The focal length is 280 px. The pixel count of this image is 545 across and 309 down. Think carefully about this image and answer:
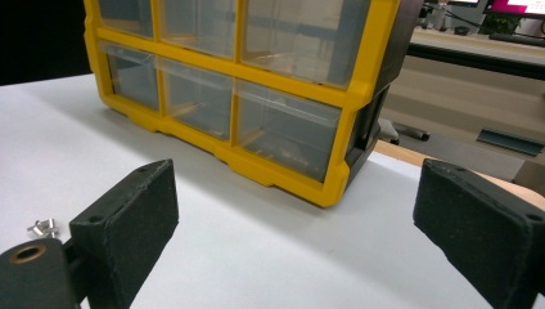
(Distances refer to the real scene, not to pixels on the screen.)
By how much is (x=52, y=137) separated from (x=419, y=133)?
214.9cm

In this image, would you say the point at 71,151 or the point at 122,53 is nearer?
the point at 71,151

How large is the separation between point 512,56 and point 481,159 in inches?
47.09

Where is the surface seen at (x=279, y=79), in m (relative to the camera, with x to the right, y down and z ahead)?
(0.007, -0.068, 0.254)

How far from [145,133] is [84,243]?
353 millimetres

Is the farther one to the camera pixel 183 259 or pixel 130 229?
pixel 183 259

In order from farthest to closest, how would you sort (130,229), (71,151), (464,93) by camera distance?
(464,93)
(71,151)
(130,229)

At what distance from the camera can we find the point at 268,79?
0.260m

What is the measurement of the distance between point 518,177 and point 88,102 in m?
1.923

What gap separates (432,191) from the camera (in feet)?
0.301

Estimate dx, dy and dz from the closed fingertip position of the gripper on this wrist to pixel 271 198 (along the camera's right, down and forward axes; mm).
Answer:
(-9, 39, 176)

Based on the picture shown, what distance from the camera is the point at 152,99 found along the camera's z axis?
386mm

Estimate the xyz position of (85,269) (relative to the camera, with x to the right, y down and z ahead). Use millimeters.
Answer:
(-41, 25, 60)

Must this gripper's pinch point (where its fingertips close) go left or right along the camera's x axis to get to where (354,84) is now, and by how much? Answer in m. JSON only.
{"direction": "right", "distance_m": 0.055}

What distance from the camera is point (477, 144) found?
47.99 inches

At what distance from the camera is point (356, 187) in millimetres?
324

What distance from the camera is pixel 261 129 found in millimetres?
299

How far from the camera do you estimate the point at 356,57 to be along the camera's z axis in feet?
0.713

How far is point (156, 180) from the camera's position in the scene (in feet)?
0.262

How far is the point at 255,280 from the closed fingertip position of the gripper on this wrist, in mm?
127

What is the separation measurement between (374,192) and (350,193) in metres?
0.031

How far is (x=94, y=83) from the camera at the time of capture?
0.540m

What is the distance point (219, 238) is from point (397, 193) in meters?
0.209

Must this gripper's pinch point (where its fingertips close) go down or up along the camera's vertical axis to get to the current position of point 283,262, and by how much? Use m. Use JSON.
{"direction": "down", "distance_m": 0.078}

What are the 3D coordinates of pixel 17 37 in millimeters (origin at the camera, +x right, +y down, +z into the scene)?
(-962, -439, 1051)

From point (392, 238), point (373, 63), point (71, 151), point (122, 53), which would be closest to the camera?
point (373, 63)
